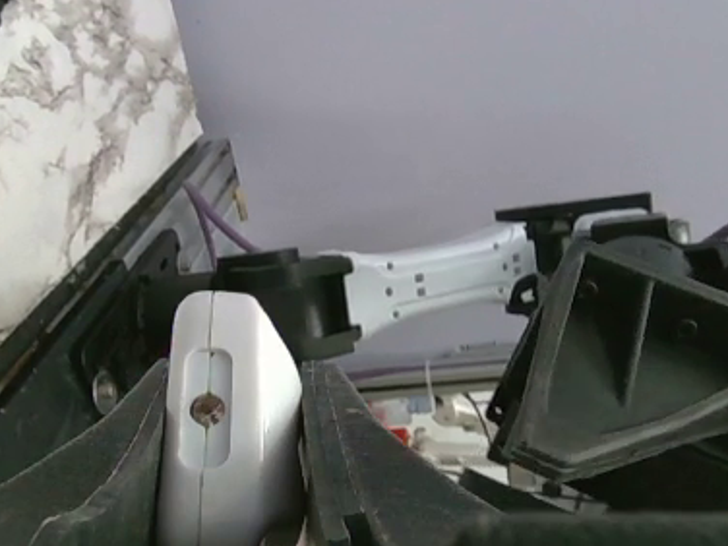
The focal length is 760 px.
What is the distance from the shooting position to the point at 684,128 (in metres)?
0.745

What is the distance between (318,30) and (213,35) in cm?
10.2

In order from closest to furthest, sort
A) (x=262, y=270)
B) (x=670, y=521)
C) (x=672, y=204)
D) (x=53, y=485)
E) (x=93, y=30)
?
(x=670, y=521) < (x=53, y=485) < (x=262, y=270) < (x=93, y=30) < (x=672, y=204)

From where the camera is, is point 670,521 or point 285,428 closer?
point 670,521

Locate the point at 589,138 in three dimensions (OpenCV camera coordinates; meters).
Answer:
(0.214, -0.129, 0.754)

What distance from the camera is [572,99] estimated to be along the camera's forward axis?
73.7 cm

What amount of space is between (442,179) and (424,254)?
0.230 m

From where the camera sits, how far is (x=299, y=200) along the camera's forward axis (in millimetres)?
800

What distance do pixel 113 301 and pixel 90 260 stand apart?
0.106 ft

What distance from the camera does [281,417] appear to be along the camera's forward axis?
11.3 cm

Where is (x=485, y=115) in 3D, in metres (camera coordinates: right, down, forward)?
(0.114, -0.152, 0.748)

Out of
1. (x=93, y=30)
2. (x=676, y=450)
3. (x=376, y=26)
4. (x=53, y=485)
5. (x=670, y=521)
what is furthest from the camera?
(x=376, y=26)

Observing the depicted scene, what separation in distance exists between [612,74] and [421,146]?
0.609ft

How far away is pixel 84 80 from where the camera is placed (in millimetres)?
496

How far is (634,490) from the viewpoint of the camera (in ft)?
0.880

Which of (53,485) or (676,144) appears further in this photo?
(676,144)

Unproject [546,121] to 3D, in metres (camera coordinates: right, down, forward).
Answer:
(0.173, -0.145, 0.748)

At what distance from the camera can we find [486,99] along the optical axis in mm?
742

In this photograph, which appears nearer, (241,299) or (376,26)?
(241,299)

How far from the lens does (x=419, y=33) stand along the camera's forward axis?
0.718m

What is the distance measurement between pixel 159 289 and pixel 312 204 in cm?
29.6

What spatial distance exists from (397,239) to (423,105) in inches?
5.66

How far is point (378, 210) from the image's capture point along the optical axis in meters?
0.799
